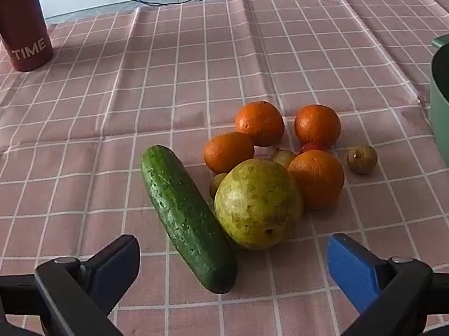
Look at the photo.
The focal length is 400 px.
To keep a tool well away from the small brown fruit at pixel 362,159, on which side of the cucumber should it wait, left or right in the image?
Left.
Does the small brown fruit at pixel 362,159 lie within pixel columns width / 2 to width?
Yes.
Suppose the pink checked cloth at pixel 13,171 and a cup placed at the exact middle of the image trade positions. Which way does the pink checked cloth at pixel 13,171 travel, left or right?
Right.
